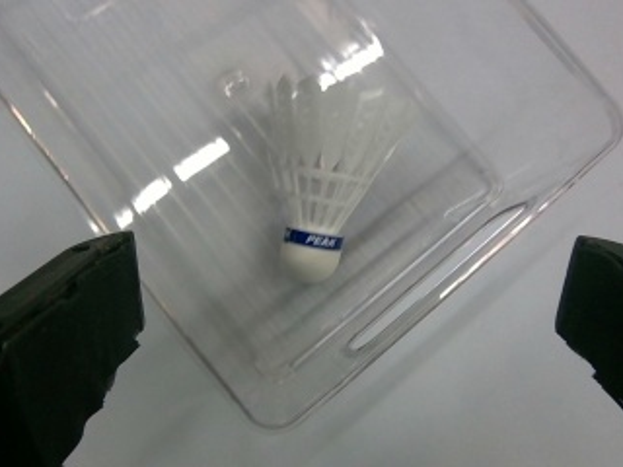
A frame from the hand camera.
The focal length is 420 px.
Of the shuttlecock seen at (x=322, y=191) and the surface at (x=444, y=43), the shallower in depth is the shuttlecock seen at (x=322, y=191).
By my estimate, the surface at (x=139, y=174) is 19.9 cm from the camera.
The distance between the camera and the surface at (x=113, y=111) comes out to 20.2 cm.
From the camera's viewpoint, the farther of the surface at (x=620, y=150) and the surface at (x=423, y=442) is the surface at (x=620, y=150).
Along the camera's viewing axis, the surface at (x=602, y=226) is 21.9 cm out.
